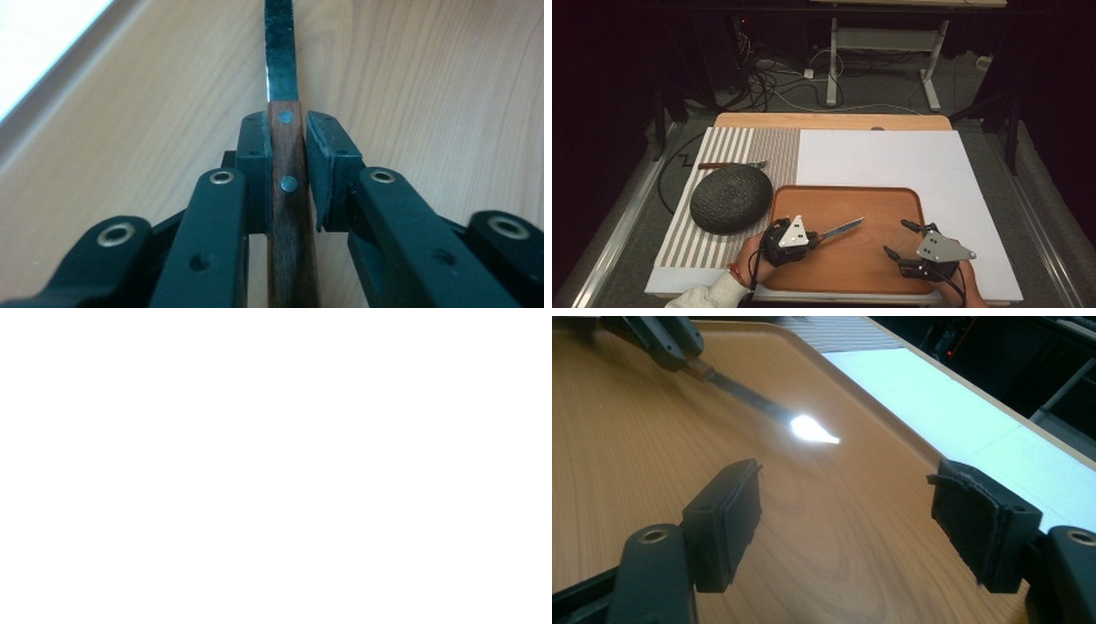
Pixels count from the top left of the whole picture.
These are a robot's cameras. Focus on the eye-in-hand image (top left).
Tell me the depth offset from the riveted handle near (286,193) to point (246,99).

My estimate is 5.8 cm.

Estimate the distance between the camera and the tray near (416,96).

Its depth is about 13.7 cm.

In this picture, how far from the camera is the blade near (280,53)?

Roughly 12.1 cm.

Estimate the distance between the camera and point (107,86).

It's about 16.6 cm away.

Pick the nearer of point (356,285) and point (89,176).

That would be point (356,285).

